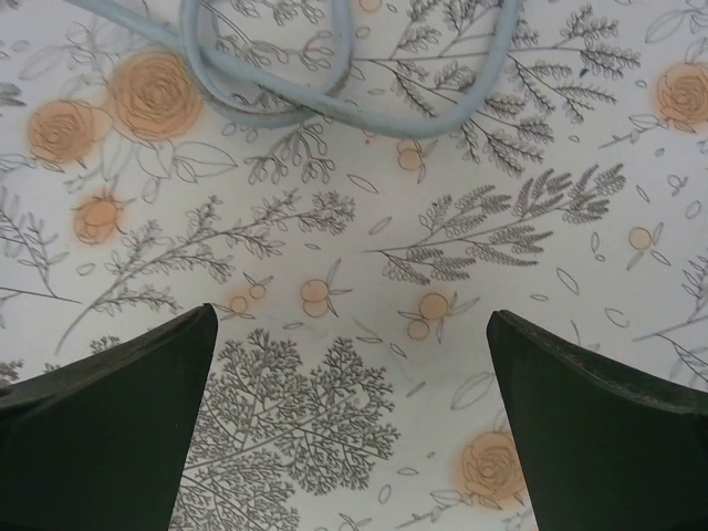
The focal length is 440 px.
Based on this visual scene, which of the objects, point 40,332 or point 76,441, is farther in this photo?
point 40,332

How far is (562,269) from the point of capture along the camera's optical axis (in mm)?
176

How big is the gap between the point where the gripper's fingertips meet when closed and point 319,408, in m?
0.05

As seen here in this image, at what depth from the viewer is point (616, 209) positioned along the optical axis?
7.03 inches

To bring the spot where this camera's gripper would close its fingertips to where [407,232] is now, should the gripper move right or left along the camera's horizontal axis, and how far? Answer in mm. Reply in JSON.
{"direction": "right", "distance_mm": 23}

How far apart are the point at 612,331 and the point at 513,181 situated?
2.86 inches

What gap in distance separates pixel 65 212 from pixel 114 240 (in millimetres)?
23

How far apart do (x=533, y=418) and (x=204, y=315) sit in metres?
0.10

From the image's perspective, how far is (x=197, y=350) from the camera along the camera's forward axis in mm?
132

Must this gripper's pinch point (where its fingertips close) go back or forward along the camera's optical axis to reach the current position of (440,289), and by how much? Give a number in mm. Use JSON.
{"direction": "forward", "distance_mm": 26}

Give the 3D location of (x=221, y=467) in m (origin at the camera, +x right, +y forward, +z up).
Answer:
(-0.053, 0.169, -0.080)

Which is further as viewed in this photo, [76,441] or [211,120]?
[211,120]

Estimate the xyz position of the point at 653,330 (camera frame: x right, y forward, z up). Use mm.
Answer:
(121, 175, -27)

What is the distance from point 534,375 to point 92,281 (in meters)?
0.17

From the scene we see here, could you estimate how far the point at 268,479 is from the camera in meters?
0.17

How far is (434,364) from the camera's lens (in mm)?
173

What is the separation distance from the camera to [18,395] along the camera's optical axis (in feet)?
0.24

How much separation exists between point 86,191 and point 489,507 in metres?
0.20

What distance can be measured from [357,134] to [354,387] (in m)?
0.10

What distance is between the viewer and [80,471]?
3.03 inches

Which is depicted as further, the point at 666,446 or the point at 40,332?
the point at 40,332

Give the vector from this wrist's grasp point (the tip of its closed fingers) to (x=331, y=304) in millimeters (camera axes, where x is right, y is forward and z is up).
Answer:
(-8, 25, 3)

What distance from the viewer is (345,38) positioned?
7.03 inches

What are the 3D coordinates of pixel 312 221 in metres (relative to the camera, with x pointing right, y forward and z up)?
(-0.018, 0.176, 0.017)

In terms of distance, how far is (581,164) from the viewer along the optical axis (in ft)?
0.59
